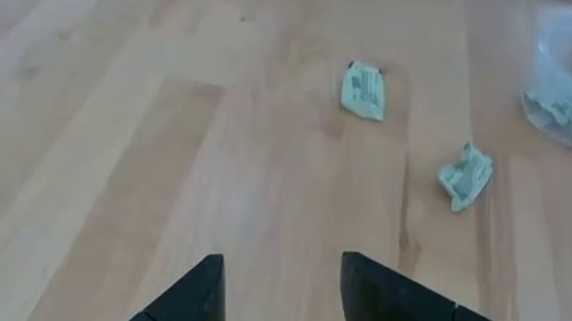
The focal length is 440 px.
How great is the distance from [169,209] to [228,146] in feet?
0.212

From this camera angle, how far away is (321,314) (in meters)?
0.237

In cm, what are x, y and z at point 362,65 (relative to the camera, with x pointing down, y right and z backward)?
(-7.7, 6.1, -37.3)

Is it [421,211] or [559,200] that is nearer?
[421,211]

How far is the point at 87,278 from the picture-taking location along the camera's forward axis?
0.746 ft

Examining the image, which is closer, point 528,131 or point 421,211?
point 421,211

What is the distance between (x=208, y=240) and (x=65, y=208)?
90 millimetres

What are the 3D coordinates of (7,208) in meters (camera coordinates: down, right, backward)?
(0.029, -0.169, -0.246)

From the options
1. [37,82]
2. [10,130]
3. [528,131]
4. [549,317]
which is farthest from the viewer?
[528,131]

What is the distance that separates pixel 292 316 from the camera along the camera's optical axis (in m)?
0.234

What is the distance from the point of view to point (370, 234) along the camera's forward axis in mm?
276

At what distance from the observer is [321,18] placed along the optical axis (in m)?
0.415

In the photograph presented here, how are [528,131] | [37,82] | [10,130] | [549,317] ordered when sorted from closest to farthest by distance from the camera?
[549,317]
[10,130]
[37,82]
[528,131]

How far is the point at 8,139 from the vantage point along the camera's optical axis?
277 millimetres

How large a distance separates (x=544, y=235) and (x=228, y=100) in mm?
232

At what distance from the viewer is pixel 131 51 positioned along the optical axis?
1.146ft

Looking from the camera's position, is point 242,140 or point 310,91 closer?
point 242,140

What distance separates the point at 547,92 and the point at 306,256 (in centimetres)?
22.3

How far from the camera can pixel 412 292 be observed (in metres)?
0.083

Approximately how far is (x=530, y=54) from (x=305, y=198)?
0.907ft

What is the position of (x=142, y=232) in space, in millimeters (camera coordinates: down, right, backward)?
(43, -86, -251)

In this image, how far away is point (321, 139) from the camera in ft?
1.048

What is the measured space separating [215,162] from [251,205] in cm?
4.1
